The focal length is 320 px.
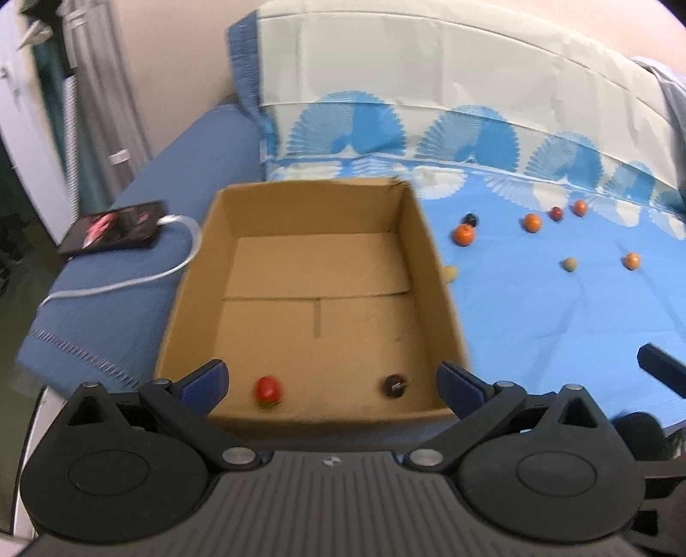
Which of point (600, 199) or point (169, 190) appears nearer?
point (169, 190)

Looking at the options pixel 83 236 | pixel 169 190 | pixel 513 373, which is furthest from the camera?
pixel 169 190

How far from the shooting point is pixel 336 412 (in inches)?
13.11

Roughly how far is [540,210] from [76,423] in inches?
31.06

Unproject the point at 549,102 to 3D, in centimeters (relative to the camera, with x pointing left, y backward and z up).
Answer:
(-52.7, -55.4, 45.1)

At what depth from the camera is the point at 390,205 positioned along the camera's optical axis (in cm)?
47.7

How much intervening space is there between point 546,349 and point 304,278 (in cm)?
37.8

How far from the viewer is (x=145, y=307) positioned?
11.63 inches

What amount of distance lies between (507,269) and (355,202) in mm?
287

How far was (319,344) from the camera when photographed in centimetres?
39.4

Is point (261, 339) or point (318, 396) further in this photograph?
point (261, 339)

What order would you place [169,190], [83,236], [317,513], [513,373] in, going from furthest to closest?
1. [169,190]
2. [513,373]
3. [83,236]
4. [317,513]

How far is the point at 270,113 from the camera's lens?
0.636 m

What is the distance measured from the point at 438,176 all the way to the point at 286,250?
0.402 metres

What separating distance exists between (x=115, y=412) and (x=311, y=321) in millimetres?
351

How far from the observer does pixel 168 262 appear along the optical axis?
1.080 ft

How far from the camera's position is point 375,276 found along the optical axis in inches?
18.15

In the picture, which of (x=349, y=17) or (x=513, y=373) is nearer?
(x=513, y=373)

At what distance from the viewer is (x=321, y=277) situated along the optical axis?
46.4 centimetres

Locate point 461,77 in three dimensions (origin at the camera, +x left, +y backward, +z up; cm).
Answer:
(-28.2, -55.9, 46.6)

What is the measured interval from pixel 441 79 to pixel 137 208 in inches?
25.41

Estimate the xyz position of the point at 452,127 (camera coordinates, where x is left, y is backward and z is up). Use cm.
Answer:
(-27.2, -63.3, 36.6)

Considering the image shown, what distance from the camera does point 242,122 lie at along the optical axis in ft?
1.992
